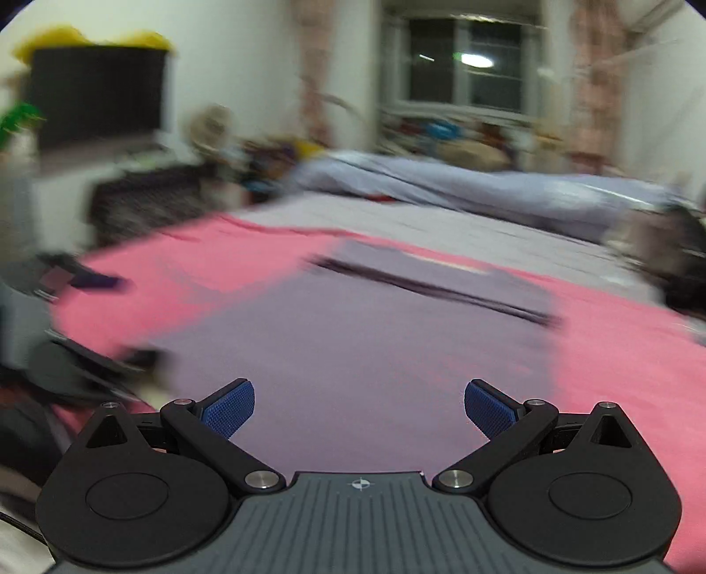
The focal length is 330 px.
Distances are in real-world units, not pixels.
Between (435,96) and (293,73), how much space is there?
54.92 inches

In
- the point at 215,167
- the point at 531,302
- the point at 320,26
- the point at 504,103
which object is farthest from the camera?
the point at 504,103

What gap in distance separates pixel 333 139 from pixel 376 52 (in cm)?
87.8

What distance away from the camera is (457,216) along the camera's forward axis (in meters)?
1.028

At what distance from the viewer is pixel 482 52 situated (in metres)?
2.400

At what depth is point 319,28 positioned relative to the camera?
2.001 meters

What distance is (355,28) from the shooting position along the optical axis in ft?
6.726

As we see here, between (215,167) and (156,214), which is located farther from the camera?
(215,167)

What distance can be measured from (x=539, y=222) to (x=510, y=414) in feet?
3.675

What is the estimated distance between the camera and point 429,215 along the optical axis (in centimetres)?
99.3

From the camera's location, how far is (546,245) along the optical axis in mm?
861

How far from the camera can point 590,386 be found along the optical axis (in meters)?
0.279

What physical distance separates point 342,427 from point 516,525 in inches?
7.48

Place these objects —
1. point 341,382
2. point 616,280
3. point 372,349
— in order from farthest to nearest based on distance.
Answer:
point 616,280, point 372,349, point 341,382

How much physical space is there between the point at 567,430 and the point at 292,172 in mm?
1369

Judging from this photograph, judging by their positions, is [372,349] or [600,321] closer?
[372,349]

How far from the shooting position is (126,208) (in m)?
1.208

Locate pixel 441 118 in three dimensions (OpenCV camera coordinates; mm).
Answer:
(791, -1818, 2772)

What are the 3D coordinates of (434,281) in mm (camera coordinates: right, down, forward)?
(103, -34, 452)

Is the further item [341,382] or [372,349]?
[372,349]

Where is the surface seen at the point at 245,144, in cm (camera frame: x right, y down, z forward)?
(-80.6, -114.2, 204.4)

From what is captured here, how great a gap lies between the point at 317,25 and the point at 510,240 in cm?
253.9

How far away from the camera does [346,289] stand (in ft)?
1.412
